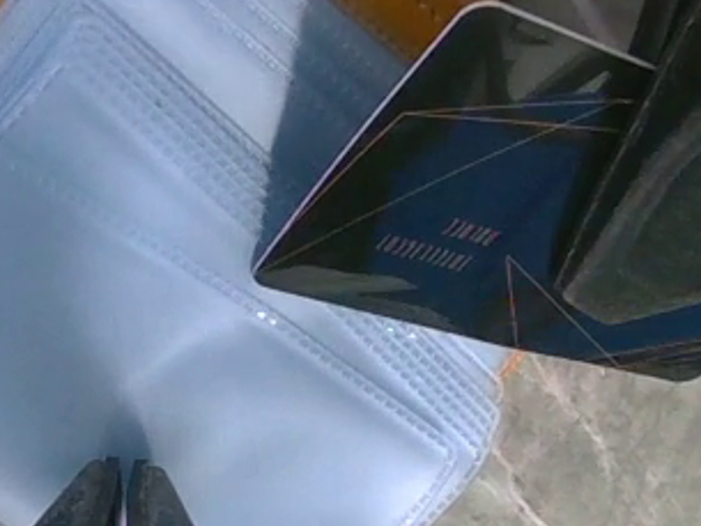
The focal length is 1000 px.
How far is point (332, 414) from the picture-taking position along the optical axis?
0.501 ft

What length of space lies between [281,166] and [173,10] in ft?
0.085

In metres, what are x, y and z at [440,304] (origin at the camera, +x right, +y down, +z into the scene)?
(0.012, 0.006, 0.146)

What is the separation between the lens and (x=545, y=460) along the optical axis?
0.181 m

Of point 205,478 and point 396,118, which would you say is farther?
point 205,478

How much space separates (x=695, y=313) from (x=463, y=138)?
0.054 m

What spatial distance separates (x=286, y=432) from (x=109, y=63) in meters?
0.060

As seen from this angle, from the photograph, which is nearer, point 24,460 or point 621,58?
point 621,58

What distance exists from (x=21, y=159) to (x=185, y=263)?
2.7cm

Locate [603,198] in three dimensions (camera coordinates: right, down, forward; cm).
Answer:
(3.0, -0.8, 13.2)

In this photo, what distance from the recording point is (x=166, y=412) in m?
0.144

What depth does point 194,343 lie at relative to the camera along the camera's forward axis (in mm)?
143

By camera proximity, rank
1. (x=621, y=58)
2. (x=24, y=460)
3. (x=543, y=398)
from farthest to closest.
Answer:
(x=543, y=398), (x=24, y=460), (x=621, y=58)

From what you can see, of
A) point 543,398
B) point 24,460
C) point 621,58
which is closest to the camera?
point 621,58

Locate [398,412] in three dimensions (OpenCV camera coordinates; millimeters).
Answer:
(7, 23, 156)

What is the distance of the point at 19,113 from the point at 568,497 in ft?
0.386

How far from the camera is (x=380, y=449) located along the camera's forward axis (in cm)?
15.7

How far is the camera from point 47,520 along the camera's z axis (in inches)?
4.09

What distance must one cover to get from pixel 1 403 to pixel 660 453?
118 mm

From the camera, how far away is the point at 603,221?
0.132 metres

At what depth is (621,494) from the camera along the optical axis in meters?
0.188

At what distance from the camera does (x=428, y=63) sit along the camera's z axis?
0.115 m

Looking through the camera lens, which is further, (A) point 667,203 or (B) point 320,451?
(B) point 320,451
